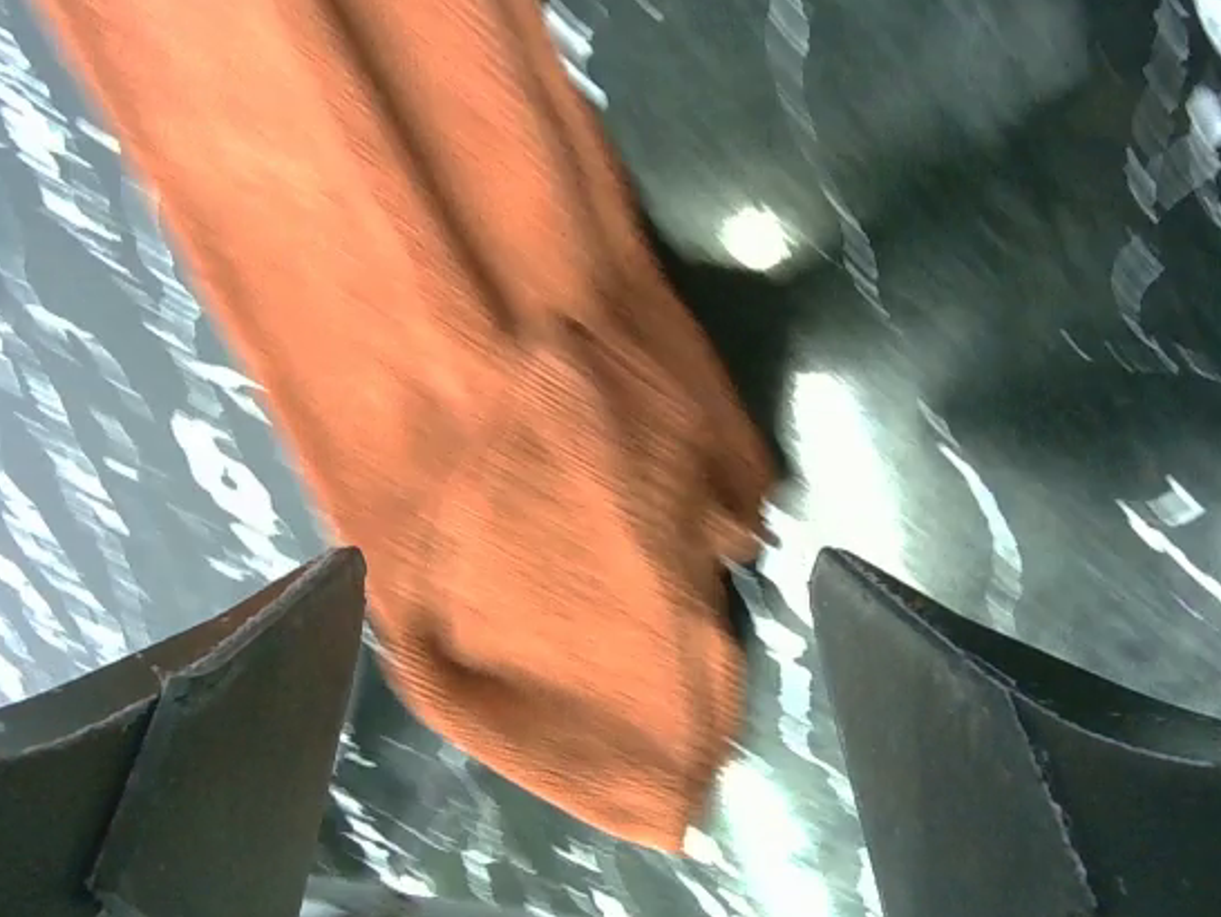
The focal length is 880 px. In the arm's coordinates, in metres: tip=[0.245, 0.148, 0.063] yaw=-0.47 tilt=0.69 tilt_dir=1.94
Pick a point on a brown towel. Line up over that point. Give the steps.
Brown towel: pixel (334, 88)
Where the gripper would land: (697, 472)
Offset right in the picture ~ -0.084 m
Offset up in the picture ~ 0.074 m
Picture right, in the arm's axes = (cos(yaw), sin(yaw)) = (cos(-0.47), sin(-0.47)) = (0.892, -0.453)
Picture up, in the arm's axes = (-sin(yaw), cos(yaw)) = (0.453, 0.892)
Move = offset right * picture right + offset up * picture up = -0.084 * (0.892, -0.453) + 0.074 * (0.453, 0.892) = (-0.041, 0.104) m
New position = tip + move = (0.245, 0.148) + (-0.041, 0.104) = (0.204, 0.252) m
Distance to move = sqrt((-0.041)**2 + 0.104**2) = 0.112 m
Lined up to begin with (within 0.02 m)? 0.112 >= 0.02, so no
